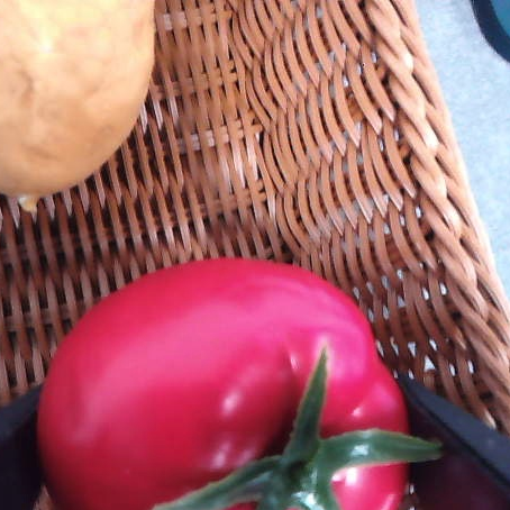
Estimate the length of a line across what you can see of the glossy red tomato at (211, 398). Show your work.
True size ~ 6.8 cm
Edge pixels: (46, 481), (367, 321)
Size in pixels = sqrt((367 - 46)**2 + (481 - 321)**2) = 359 px
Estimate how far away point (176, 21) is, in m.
0.18
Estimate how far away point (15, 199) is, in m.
0.17
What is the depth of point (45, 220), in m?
0.16
